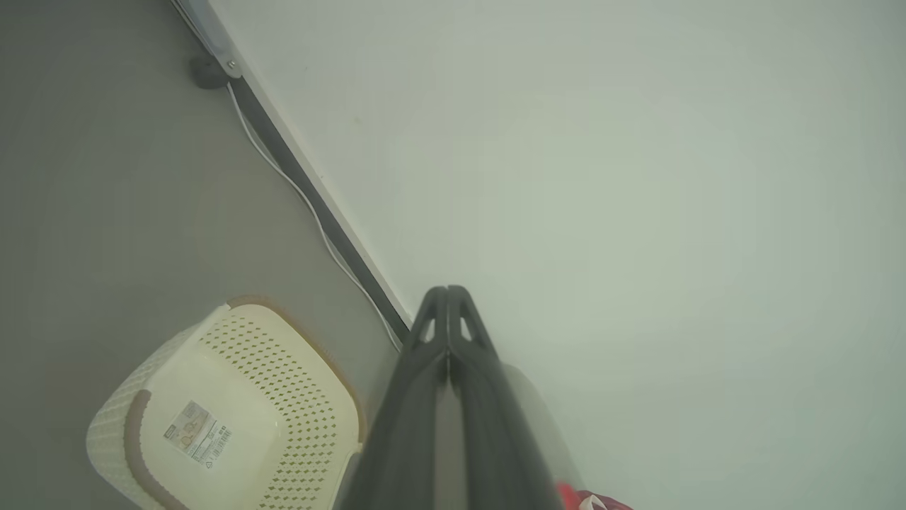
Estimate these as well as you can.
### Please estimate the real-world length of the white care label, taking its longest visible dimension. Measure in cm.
7.9 cm

